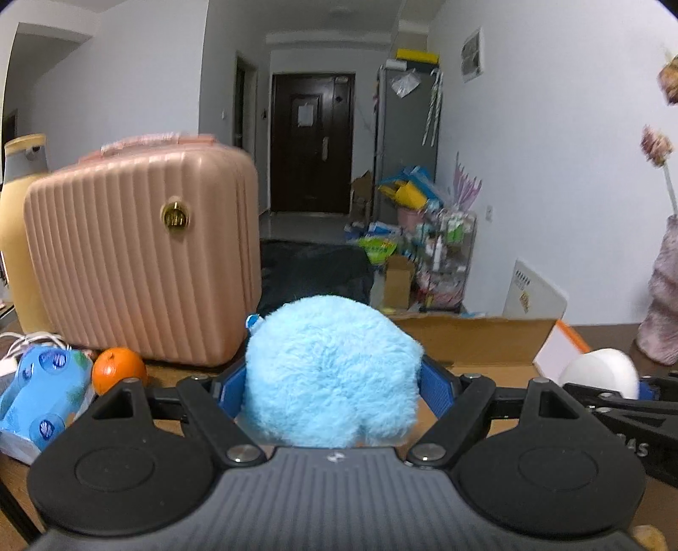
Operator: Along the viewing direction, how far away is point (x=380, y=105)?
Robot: It's 244.4 cm away.
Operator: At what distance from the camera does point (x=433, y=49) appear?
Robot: The camera is 240.9 cm from point (x=433, y=49).
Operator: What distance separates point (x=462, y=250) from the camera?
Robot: That's 184.7 cm.
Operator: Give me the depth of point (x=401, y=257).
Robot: Estimated at 230.3 cm.
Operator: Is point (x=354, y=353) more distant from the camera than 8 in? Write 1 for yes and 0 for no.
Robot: 0
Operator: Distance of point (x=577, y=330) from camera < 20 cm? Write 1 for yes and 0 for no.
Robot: 0
